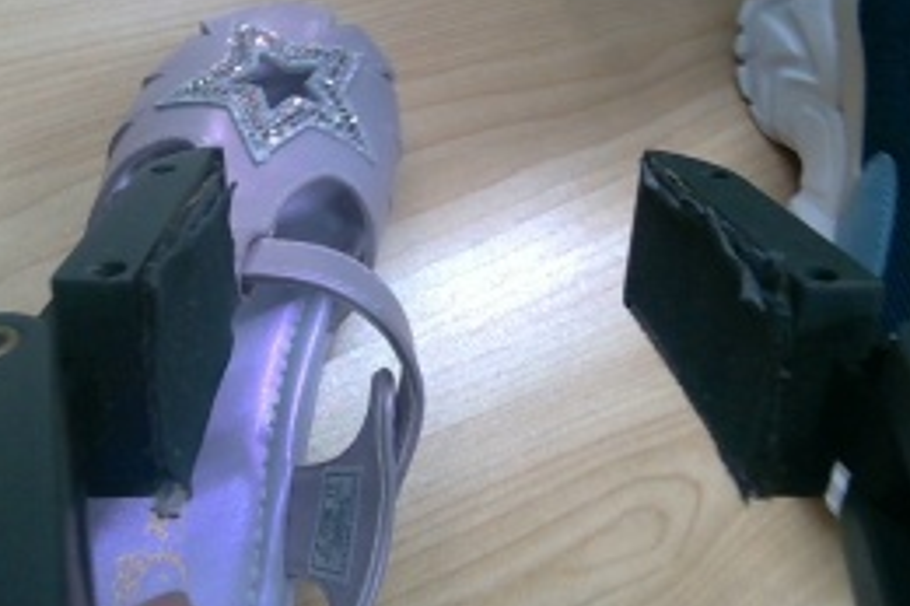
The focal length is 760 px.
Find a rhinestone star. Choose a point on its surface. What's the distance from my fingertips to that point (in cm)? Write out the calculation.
Where the fingertips would meet: pixel (451, 230), depth ≈ 11.2 cm
Rhinestone star: pixel (278, 82), depth ≈ 16.8 cm
Forward = object depth − fingertip depth = 16.8 − 11.2 = 5.6 cm
Right of the fingertips ≈ -3.3 cm
Down from the fingertips ≈ -3.2 cm
Total distance = √(forward² + right² + down²) = √(5.6² + (-3.3)² + (-3.2)²) = 7.2 cm
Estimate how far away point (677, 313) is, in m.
0.10
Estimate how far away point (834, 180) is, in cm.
22.2
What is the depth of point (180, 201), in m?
0.09
